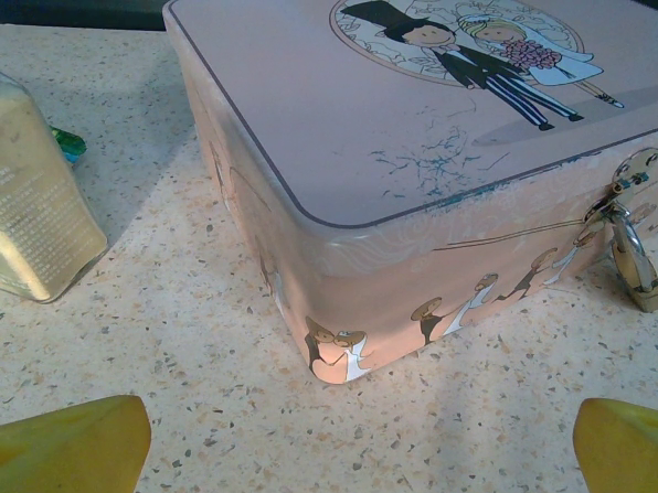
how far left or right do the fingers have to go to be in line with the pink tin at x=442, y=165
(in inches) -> right: 0.9 inches
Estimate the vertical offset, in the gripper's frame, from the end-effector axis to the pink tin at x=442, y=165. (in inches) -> up: 1.6 inches
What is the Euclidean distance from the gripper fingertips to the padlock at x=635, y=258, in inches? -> about 6.0 inches
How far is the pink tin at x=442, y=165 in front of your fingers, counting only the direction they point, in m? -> about 0.060 meters
